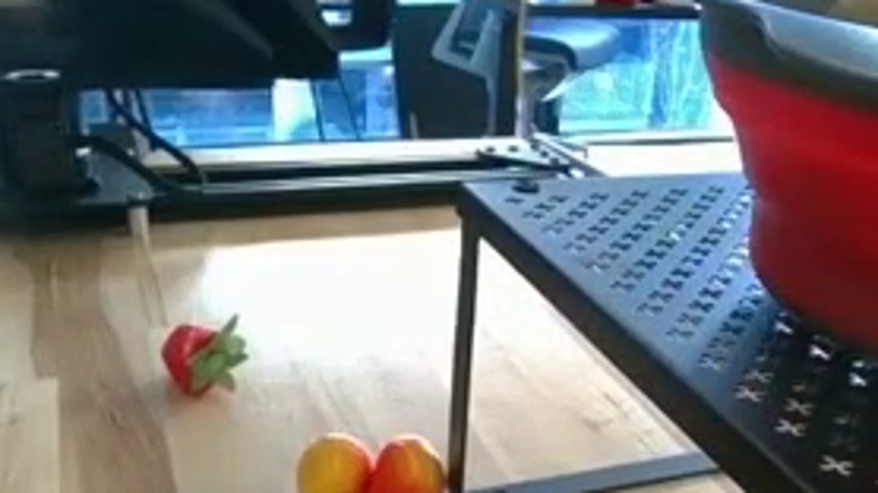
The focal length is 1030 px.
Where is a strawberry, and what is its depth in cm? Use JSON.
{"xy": [203, 352], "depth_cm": 49.8}
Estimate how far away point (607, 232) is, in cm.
32.4
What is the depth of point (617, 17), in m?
2.479
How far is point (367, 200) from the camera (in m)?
0.767
